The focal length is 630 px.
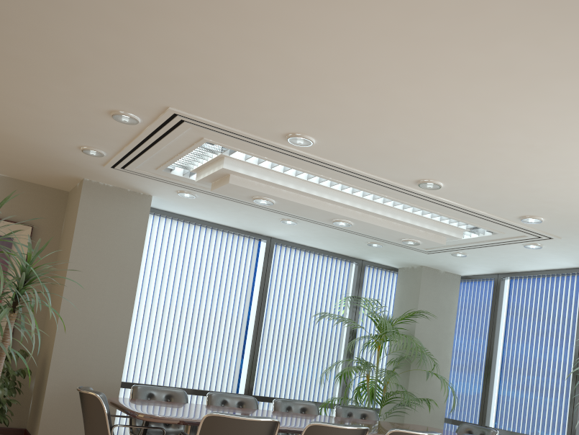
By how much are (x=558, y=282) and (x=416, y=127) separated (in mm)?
5141

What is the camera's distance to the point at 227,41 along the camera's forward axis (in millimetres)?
3751

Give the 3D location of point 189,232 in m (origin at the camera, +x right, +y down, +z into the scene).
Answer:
(-1.35, 0.21, 8.71)

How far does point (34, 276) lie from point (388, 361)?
23.4ft

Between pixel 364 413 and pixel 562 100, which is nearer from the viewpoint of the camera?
pixel 562 100

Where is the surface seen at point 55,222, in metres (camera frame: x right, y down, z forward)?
(-2.90, 0.08, 8.08)

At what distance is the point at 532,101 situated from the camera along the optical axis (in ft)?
12.6

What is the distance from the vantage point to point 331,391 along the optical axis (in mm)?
9436

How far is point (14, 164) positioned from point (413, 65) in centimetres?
518

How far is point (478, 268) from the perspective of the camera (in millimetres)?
9156

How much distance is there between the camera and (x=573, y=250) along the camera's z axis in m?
7.25

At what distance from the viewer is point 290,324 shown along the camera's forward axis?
9.30 meters

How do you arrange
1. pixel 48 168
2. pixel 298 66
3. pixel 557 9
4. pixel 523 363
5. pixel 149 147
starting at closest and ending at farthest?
pixel 557 9 < pixel 298 66 < pixel 149 147 < pixel 48 168 < pixel 523 363

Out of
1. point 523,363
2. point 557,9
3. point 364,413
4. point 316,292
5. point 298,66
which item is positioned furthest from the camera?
point 316,292

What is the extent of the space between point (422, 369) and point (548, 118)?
608 centimetres

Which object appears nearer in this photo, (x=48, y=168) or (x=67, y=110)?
(x=67, y=110)

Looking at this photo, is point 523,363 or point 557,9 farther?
point 523,363

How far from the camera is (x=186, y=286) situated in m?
8.57

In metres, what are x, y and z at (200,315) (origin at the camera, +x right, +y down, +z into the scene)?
(-1.22, 1.34, 8.61)

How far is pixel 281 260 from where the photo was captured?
932 centimetres

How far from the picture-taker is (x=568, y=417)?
7636 millimetres

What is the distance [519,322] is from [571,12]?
6763 millimetres

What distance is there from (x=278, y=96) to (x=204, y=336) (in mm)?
4997
